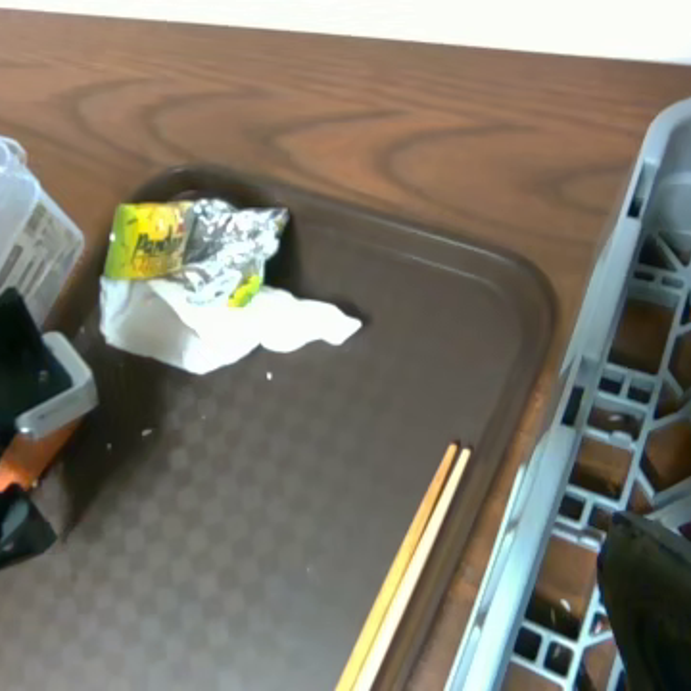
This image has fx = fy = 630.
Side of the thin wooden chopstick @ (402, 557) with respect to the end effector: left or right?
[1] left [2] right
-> [2]
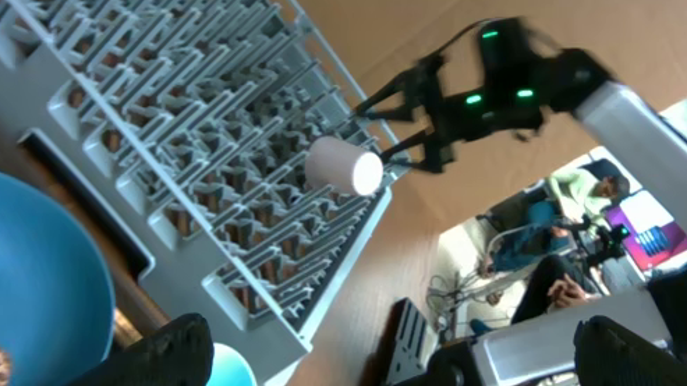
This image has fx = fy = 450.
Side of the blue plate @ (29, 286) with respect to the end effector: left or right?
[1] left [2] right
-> [1]
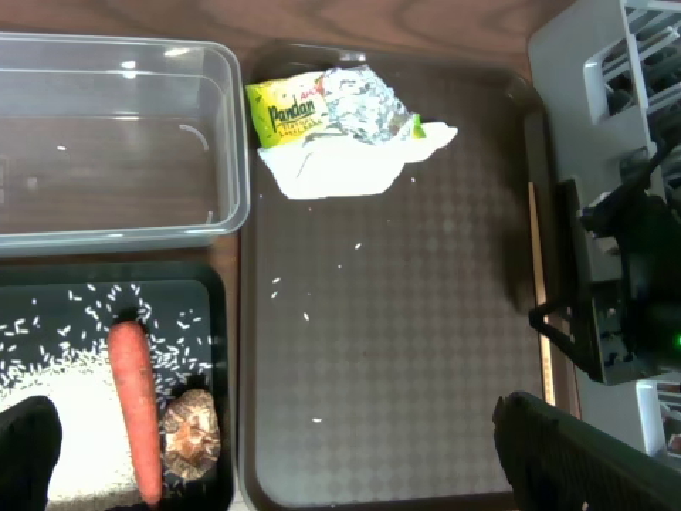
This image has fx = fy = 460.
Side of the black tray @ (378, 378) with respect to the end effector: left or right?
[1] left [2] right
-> [2]
